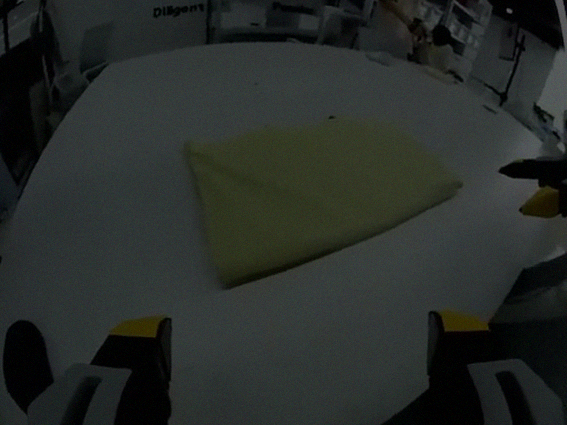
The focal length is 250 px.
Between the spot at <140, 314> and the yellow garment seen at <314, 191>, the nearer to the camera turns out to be the spot at <140, 314>.
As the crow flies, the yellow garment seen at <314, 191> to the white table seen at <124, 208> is 8.7 inches.
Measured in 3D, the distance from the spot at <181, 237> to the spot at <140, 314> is 3.4 inches.
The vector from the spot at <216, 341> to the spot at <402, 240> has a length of 8.3 inches.
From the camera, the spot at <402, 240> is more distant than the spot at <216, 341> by 3.2 inches.
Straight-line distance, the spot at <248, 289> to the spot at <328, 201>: 5.2 inches.
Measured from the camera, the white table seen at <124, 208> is 9.3 inches away.
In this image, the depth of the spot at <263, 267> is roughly 8.1 inches.
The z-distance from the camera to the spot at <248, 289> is 7.7 inches.
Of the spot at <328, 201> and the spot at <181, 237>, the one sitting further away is the spot at <328, 201>.
